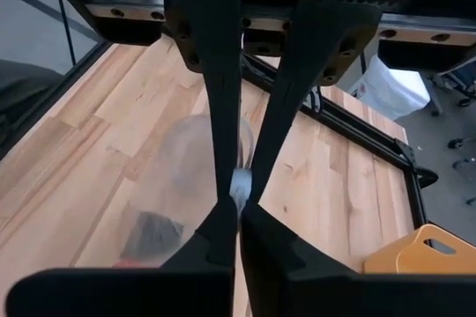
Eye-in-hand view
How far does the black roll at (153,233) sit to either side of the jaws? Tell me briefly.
Approximately 8.8 cm left.

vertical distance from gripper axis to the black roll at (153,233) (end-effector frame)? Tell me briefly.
You need 16.5 cm down.

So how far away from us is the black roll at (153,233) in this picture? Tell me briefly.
It's 37.2 cm away.

